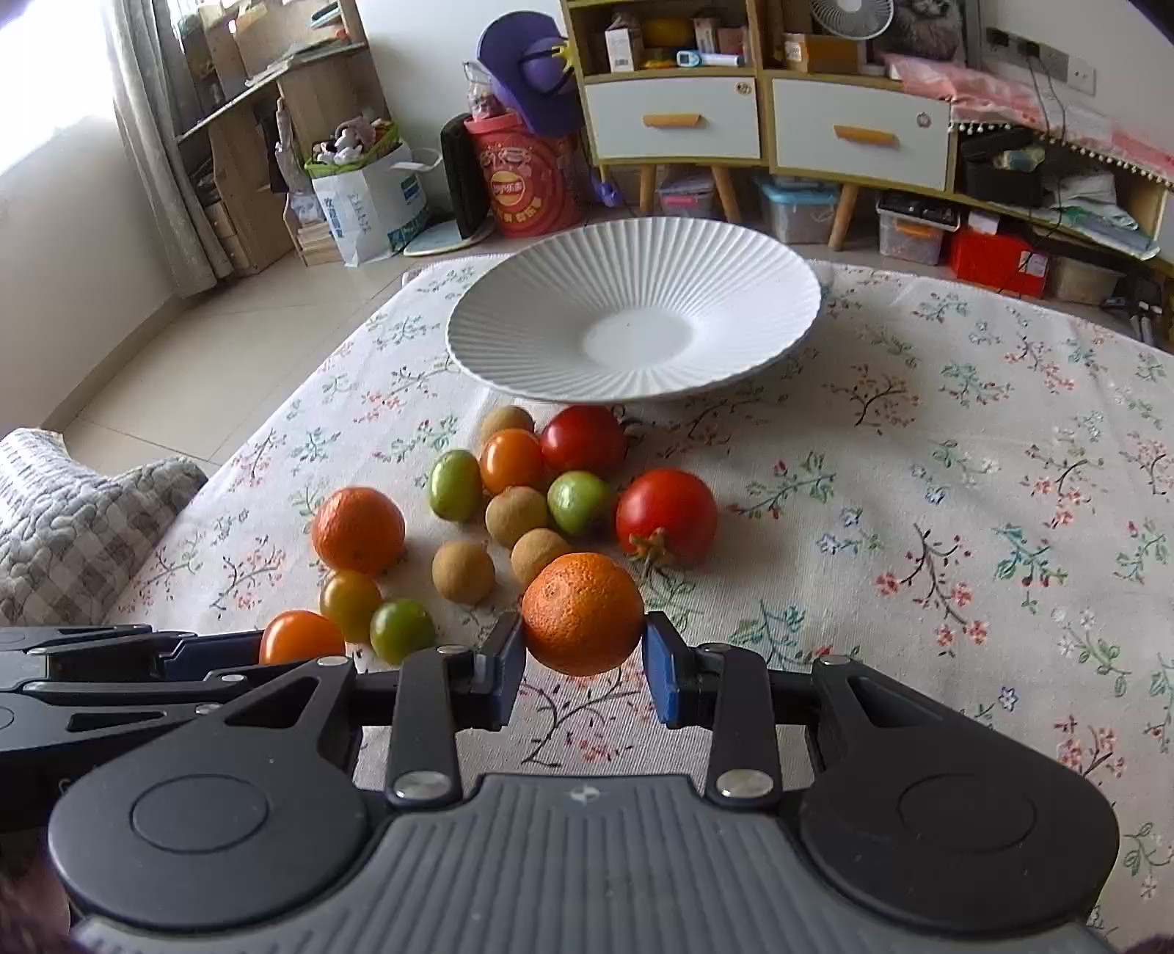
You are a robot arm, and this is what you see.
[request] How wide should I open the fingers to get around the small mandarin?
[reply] I'd put it at 1.2 in.
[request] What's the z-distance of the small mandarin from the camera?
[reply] Estimated at 5.3 in.
